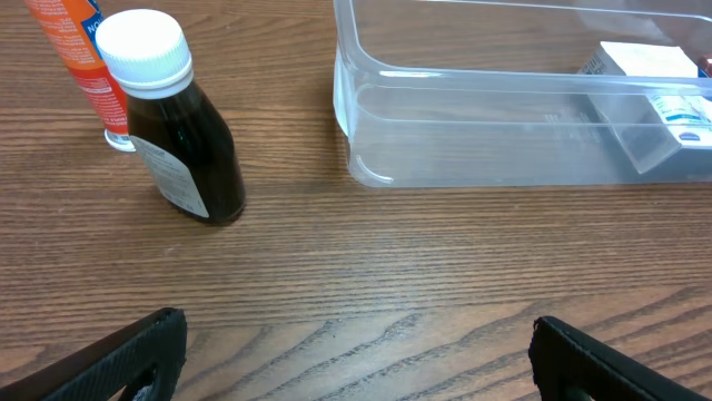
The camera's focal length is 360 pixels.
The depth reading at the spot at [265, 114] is 27 cm.
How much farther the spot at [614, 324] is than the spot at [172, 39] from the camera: 7 cm.
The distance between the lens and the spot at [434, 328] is 19 cm.
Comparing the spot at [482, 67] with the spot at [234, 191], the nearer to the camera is the spot at [234, 191].
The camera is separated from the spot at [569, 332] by 8 cm.
